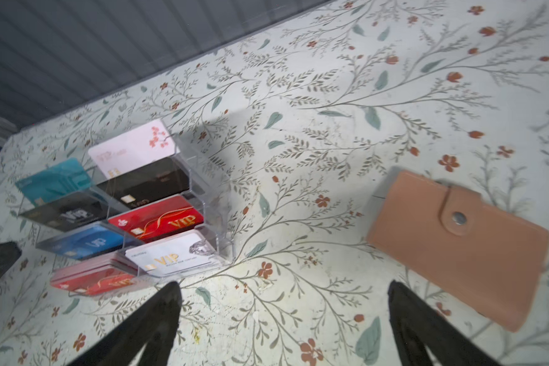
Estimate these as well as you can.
To bring the card holder at (476, 249) to the black credit card at (158, 180), is the motion to the right or to the left in the image?
Answer:
Left
With the card holder at (476, 249) as the reference, is the black credit card at (158, 180) down or up on screen?
Answer:
Up
Would moving the gripper ahead by 60 mm carry its fingertips past the black credit card at (158, 180)?
Answer:
No
